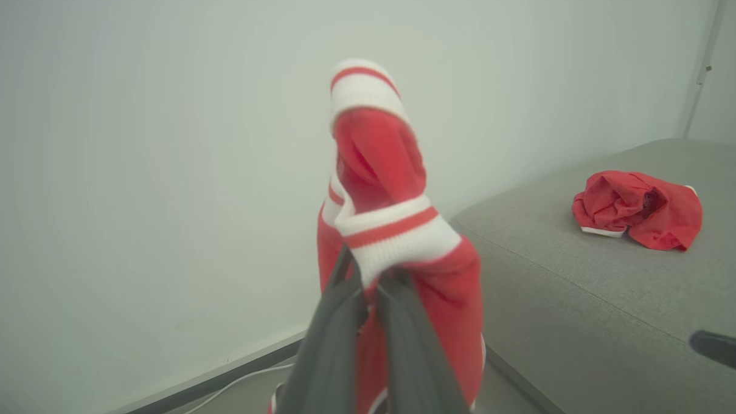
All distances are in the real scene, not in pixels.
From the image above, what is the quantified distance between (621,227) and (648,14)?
1.03m

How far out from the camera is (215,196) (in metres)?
0.56

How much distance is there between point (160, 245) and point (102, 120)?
22.5 centimetres

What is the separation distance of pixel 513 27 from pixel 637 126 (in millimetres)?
954

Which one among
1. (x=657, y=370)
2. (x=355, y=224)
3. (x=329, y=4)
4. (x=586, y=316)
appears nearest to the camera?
(x=355, y=224)

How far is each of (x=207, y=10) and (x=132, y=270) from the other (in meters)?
0.47

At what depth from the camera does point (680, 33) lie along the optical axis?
111.1 centimetres

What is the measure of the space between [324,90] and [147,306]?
54.7cm

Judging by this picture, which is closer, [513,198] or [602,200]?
[602,200]

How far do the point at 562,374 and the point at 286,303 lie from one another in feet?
1.90

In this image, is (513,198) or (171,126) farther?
(513,198)

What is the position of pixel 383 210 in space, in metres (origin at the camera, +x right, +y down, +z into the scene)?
(0.004, 0.001, 0.081)

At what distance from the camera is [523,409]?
1.883ft

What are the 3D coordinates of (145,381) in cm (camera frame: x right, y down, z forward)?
(-48.7, 38.1, 62.0)

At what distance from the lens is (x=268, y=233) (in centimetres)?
63.3

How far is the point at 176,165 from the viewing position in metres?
0.51

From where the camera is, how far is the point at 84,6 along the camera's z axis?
39.3 cm

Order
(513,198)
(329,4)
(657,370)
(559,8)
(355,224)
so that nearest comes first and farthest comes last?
1. (355,224)
2. (657,370)
3. (329,4)
4. (513,198)
5. (559,8)

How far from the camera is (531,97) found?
2.747 ft

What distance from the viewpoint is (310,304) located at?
0.76 meters

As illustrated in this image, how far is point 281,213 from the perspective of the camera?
2.069ft

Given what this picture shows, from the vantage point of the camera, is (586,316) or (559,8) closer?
(586,316)

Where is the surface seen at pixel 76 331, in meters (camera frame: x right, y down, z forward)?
(-0.541, 0.231, 0.523)
